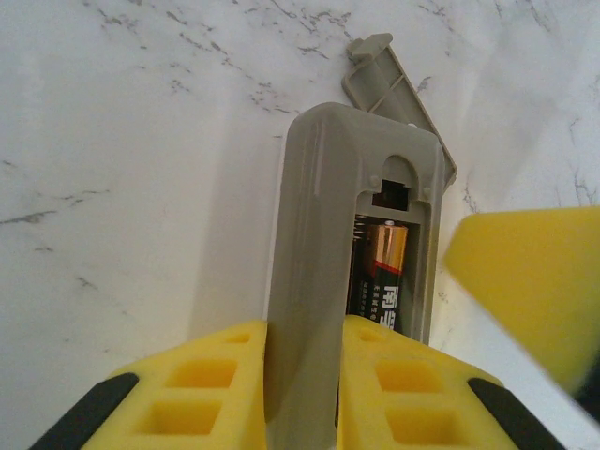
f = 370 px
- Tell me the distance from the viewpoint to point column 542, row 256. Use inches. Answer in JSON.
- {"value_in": 2.8}
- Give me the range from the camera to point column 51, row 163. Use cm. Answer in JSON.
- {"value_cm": 7.2}
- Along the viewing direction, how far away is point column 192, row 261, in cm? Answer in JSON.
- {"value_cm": 8.7}
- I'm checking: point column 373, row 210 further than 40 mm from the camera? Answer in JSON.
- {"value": true}
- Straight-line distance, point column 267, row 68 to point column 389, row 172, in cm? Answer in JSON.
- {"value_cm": 4.2}
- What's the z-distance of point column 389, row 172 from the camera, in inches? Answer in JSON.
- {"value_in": 3.6}
